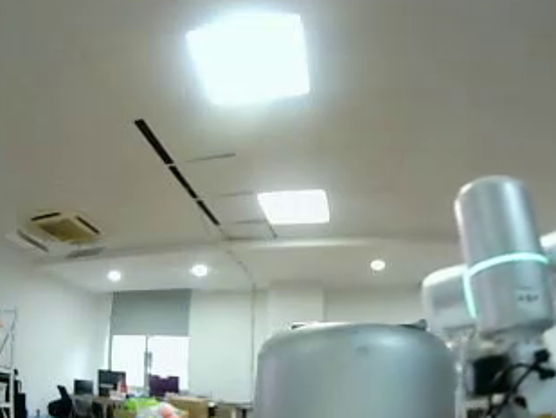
Prompt: distance from camera to pixel (x=279, y=53)? Roughly is fine. Spell it out.
Response: One hundred ninety-two centimetres

Prompt: what depth is pixel (x=98, y=128) at
Roughly is fine. Spell it out.
Response: Two hundred fifty centimetres

Prompt: How far off is pixel (x=466, y=128) from whoever took this picture? Roughly is fine. Spell it out.
Response: Two hundred forty centimetres

Prompt: Distance from pixel (x=286, y=294) to pixel (x=197, y=20)? Roughly is fine. Spell it out.
Response: Four hundred one centimetres

Prompt: Tell me the distance from the camera to pixel (x=286, y=294). Roughly is fine. Spell it out.
Response: Five hundred twelve centimetres

